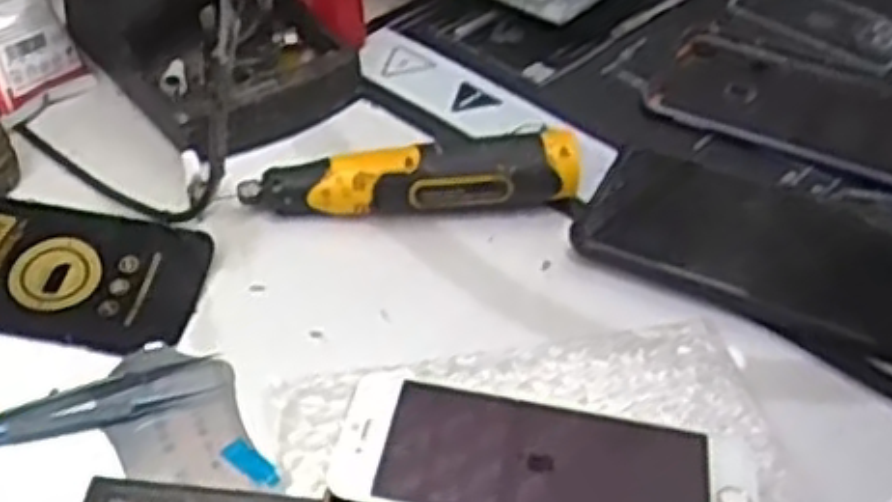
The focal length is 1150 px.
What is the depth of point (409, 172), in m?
0.484
